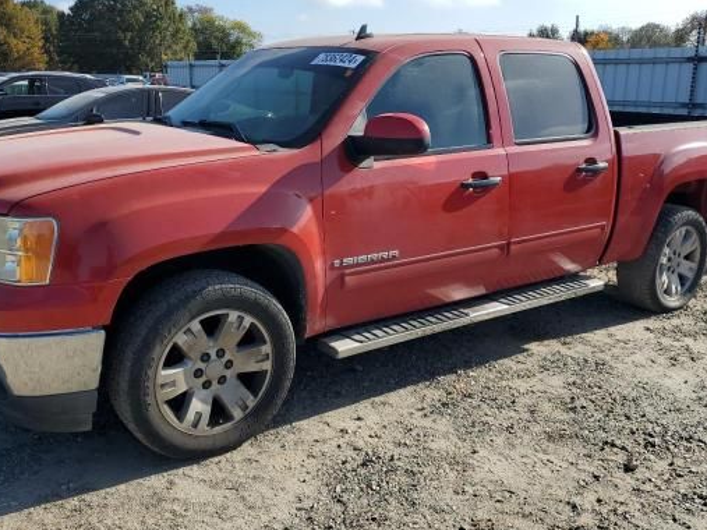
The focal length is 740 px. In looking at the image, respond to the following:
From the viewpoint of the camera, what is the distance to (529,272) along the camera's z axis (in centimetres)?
464

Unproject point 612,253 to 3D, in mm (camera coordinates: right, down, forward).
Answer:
(1765, -83, 5153)

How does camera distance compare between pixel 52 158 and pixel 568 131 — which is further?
pixel 568 131

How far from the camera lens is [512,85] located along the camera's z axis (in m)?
4.45

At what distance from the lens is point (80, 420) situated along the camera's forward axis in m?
3.09

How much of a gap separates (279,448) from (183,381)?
0.63 m

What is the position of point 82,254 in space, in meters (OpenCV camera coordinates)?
(-1.07, -0.04, 2.89)

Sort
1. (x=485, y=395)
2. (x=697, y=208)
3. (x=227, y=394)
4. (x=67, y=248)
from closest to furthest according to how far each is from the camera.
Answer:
(x=67, y=248), (x=227, y=394), (x=485, y=395), (x=697, y=208)

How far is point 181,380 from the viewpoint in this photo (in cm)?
324

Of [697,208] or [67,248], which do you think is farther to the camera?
[697,208]

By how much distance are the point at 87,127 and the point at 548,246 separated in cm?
283

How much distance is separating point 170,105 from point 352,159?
316 inches

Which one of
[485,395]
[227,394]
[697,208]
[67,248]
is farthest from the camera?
[697,208]

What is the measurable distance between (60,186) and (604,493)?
8.66 feet

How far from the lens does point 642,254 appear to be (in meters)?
5.40

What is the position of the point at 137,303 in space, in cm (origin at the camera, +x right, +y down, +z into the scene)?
(-93, 16, 315)

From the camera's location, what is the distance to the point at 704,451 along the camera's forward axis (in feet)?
12.2

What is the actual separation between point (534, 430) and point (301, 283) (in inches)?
55.7

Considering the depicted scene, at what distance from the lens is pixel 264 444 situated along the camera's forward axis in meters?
3.61

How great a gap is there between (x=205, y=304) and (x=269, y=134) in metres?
0.99

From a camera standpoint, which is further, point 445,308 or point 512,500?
point 445,308

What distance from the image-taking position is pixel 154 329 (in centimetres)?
307

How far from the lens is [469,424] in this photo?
3.87 m
